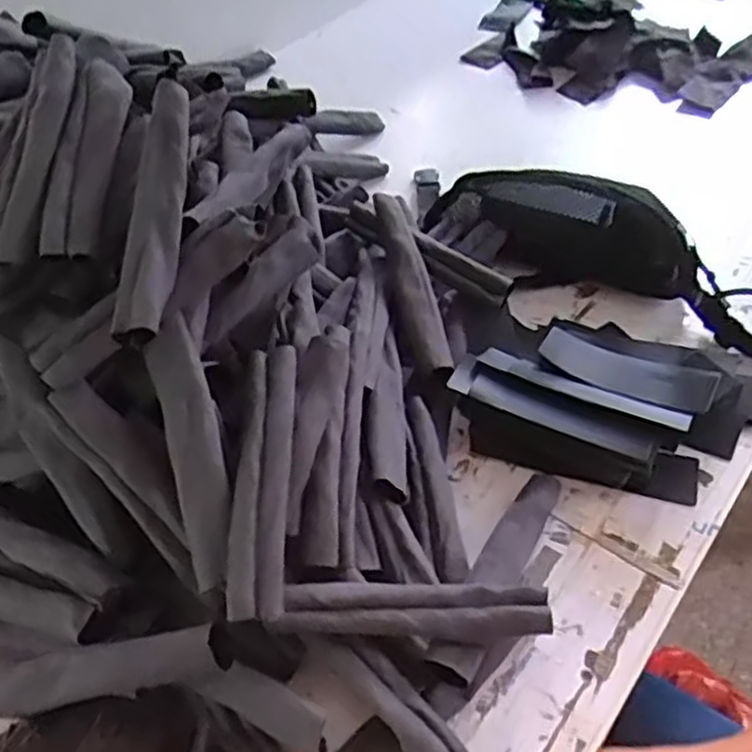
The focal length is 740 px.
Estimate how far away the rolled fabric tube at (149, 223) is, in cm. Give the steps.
Endpoints: (180, 84), (137, 331)
Physical size: about 16.6 cm
Size in the image = sqrt((180 - 137)^2 + (331 - 84)^2) = 251 px
Distance from the camera = focal length * physical size / size in the image = 740 * 16.6 / 251 = 48.9 cm
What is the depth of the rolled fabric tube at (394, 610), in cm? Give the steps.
Endpoints: (284, 603), (552, 619)
Physical size: about 18.0 cm
Size in the image = sqrt((552 - 284)^2 + (619 - 603)^2) = 268 px
Distance from the camera = focal length * physical size / size in the image = 740 * 18.0 / 268 = 49.7 cm
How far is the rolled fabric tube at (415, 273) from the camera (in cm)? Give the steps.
Endpoints: (386, 194), (435, 373)
Physical size: about 16.8 cm
Size in the image = sqrt((435 - 386)^2 + (373 - 194)^2) = 186 px
Distance from the camera = focal length * physical size / size in the image = 740 * 16.8 / 186 = 66.8 cm
